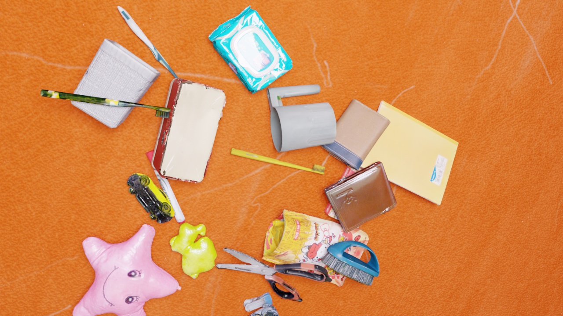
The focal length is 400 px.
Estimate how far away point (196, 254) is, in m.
0.744
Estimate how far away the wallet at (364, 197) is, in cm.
78.1
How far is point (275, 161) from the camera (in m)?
0.767
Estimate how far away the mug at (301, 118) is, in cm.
74.3
